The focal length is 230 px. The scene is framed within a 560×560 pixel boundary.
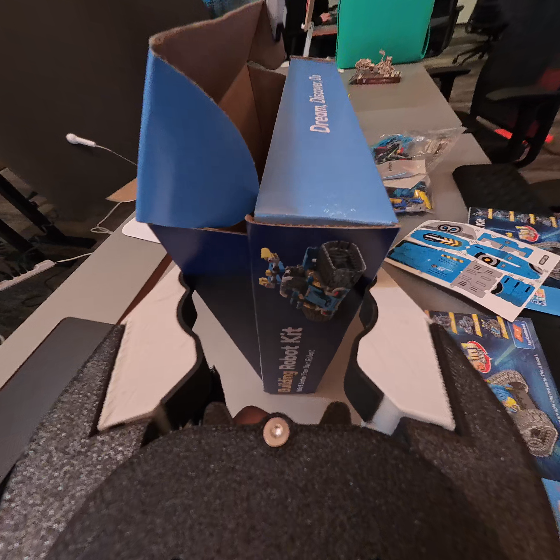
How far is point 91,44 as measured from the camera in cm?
28.7

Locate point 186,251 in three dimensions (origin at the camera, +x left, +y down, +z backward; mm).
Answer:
(38, -11, -96)

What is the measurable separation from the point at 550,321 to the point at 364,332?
0.314 metres

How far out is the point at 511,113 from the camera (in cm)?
99.1

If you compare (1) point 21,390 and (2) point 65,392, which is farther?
(1) point 21,390

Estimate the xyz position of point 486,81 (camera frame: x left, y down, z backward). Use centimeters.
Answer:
(-96.6, -93.1, -110.1)

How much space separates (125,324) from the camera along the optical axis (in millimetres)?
85

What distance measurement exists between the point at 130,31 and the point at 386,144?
1.602 ft

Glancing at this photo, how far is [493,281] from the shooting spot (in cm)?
28.9

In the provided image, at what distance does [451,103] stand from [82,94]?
129.11 inches

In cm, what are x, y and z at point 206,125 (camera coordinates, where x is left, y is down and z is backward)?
(2.1, -4.5, -6.8)

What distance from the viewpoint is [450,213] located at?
410mm

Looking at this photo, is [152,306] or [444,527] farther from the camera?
[152,306]

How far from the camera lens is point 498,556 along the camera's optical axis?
3.7 centimetres

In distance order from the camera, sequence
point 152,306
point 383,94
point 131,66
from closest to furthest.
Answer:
1. point 152,306
2. point 131,66
3. point 383,94

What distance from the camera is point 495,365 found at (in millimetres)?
244

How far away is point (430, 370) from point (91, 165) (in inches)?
15.29

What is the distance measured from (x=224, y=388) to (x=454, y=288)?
30.5 cm

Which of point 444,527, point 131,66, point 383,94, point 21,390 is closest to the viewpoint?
point 444,527

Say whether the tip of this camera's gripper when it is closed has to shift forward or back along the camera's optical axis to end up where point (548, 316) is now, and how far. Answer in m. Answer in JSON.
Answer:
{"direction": "forward", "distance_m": 0.105}

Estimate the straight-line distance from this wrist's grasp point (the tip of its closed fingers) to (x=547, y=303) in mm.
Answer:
320

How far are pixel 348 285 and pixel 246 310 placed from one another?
0.056 meters

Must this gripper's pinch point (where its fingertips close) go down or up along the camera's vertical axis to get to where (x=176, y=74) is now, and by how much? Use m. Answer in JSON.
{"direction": "up", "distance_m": 0.039}

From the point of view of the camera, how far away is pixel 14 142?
0.236 metres

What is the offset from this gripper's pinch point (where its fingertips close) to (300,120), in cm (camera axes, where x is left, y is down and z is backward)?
(-1.2, -8.1, 1.3)

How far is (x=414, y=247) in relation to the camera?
36.2cm

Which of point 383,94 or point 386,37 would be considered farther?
point 386,37
